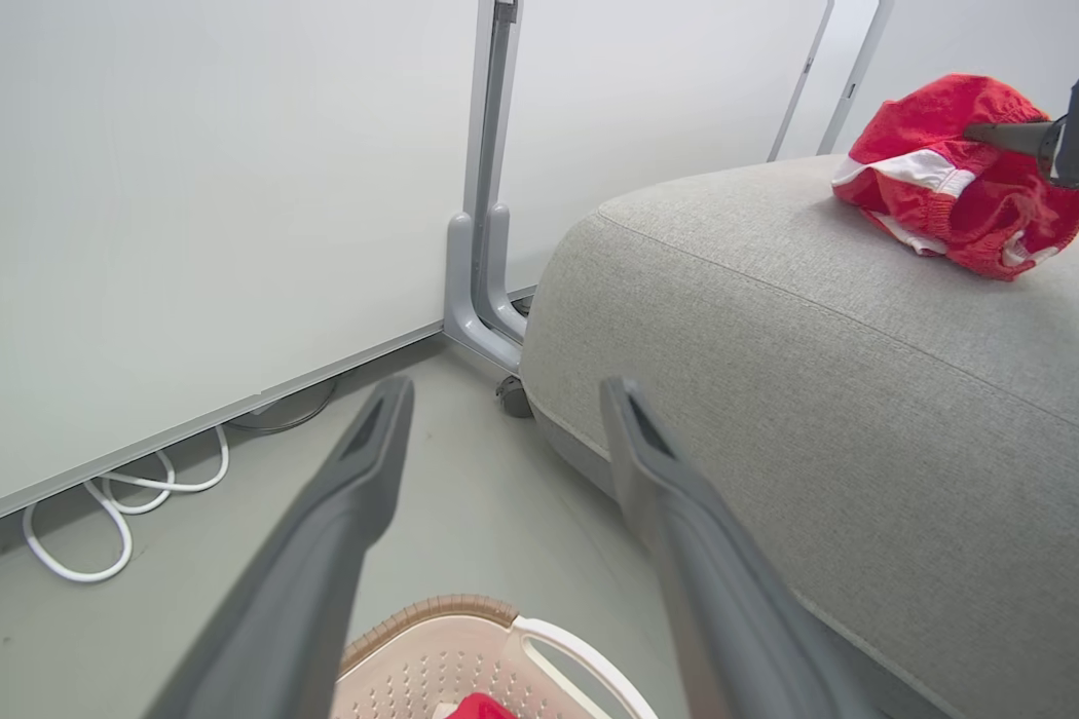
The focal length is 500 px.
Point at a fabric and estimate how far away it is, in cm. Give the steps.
Pixel: (956, 193)
Edge pixels: (879, 109), (1066, 246)
Span in the image = sqrt((1066 - 879)**2 + (246 - 109)**2) = 232 px
Actual span ~ 16.4 cm
Distance from the camera = focal length * actual span / span in the image = 500 * 16.4 / 232 = 35.3 cm
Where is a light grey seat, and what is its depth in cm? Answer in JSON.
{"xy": [923, 412], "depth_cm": 30.6}
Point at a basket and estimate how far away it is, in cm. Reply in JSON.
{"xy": [453, 650], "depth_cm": 33.5}
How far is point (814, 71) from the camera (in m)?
1.276
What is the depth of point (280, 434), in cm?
63.5
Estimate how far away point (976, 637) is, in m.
0.305
